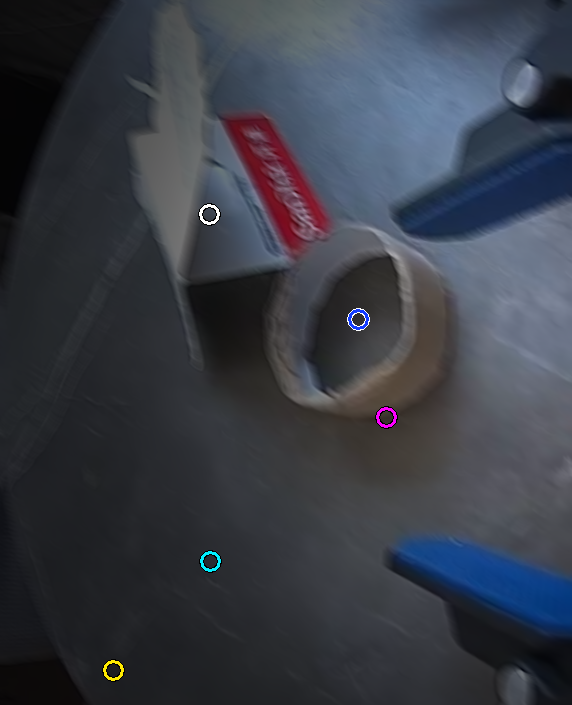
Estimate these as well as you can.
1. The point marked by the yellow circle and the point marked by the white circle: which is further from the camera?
I think the point marked by the yellow circle.
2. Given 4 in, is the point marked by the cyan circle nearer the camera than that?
No.
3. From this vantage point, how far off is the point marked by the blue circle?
6.6 in or so.
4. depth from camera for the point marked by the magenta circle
Approximately 6.1 in.
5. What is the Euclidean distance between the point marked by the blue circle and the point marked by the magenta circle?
Best guess: 1.2 in.
